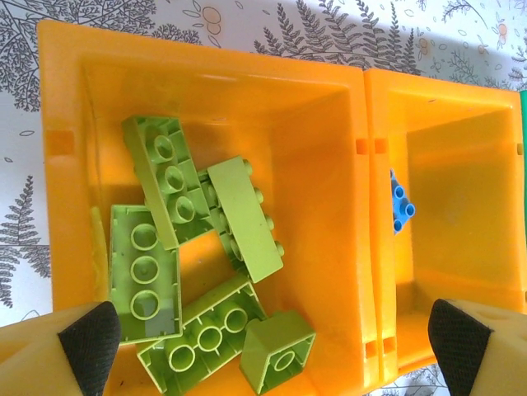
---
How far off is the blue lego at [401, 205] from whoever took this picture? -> 22 cm.
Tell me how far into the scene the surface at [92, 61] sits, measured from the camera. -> 10 cm.
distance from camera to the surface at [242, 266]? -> 19 cm.
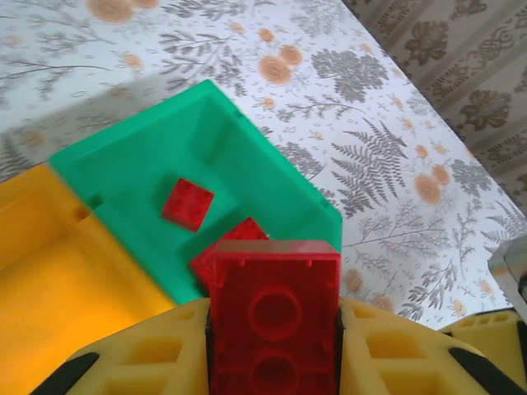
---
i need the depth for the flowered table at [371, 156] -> 38 cm.
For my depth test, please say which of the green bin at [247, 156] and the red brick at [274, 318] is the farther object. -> The green bin.
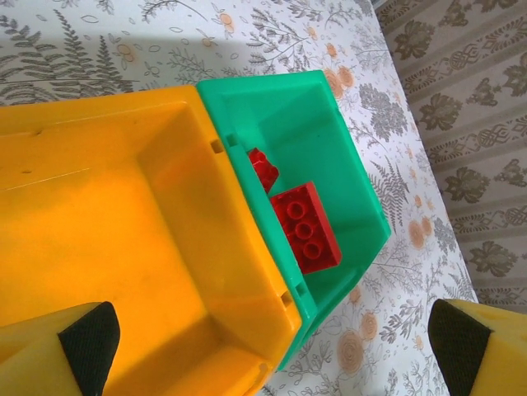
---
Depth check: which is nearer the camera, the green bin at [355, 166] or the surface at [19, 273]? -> The surface at [19, 273].
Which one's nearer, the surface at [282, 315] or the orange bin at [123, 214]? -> The surface at [282, 315].
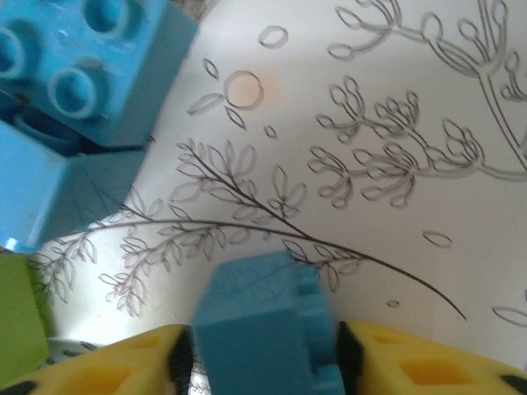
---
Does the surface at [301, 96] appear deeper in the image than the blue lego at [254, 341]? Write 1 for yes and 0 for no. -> 1
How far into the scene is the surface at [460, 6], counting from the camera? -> 8 cm.
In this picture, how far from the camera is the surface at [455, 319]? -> 9 cm.
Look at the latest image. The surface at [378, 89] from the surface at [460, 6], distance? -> 2 cm.
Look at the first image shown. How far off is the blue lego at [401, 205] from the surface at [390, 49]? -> 13 cm.
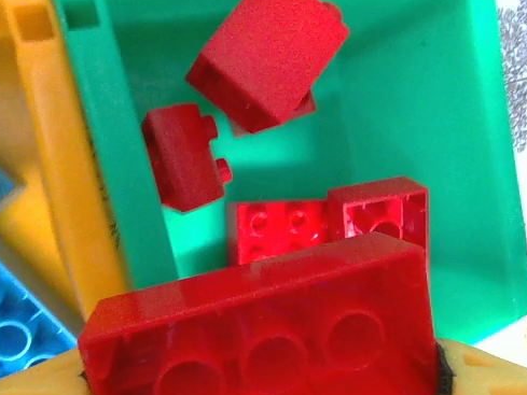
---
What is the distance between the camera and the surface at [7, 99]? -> 15 cm.
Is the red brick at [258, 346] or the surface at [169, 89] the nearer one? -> The red brick at [258, 346].
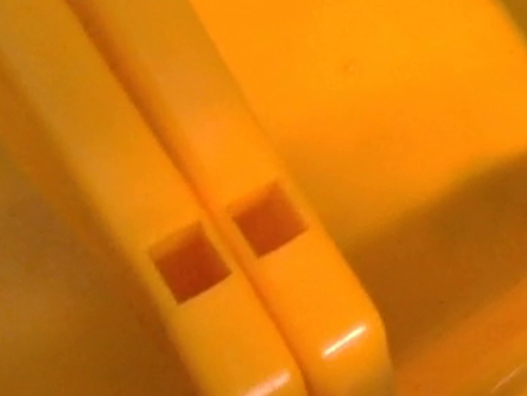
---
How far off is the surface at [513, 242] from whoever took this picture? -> 16 cm.
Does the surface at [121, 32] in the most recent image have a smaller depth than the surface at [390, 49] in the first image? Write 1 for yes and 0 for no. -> 1
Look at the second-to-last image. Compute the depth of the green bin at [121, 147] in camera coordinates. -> 10 cm.
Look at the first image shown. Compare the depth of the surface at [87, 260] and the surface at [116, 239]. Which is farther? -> The surface at [116, 239].
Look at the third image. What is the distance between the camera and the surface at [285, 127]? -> 28 cm.
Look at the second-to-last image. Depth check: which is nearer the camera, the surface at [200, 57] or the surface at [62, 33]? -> The surface at [62, 33].
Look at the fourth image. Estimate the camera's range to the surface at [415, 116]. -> 8 cm.
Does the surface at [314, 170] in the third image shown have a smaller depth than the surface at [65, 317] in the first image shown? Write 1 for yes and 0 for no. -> 0
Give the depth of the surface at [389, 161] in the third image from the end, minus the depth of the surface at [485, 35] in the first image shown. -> -22 cm.
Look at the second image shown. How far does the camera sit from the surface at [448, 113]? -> 53 cm.
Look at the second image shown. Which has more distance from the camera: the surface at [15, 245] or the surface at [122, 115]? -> The surface at [122, 115].
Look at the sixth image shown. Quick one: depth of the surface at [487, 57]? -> 17 cm.
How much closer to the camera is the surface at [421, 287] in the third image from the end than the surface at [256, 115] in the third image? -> 16 cm.
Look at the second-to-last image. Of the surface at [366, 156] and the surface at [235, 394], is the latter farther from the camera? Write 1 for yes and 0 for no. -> 0
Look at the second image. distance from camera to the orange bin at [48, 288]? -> 21 cm.
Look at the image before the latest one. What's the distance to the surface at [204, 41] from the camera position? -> 17 cm.
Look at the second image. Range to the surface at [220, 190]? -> 29 cm.
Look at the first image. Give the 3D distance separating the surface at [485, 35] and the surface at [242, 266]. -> 32 cm.
